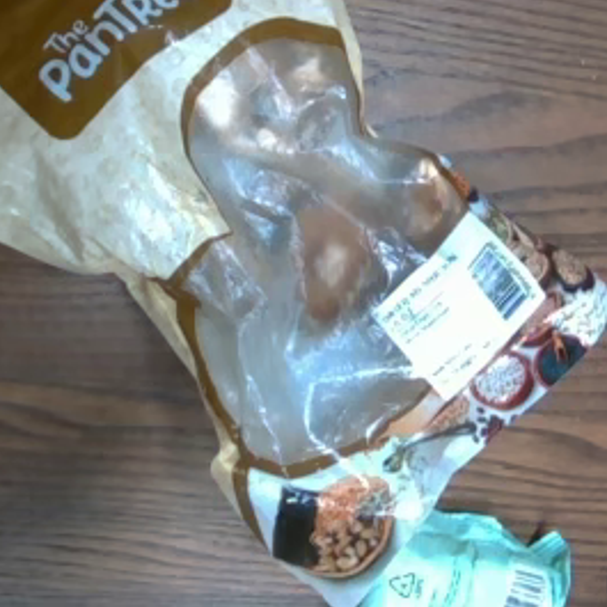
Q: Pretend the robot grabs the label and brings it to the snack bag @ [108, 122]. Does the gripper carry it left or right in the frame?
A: left
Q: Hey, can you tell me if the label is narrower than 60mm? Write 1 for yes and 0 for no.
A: 1
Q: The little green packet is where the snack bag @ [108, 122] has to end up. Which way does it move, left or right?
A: right
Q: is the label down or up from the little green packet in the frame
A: up
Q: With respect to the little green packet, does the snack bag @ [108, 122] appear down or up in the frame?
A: up
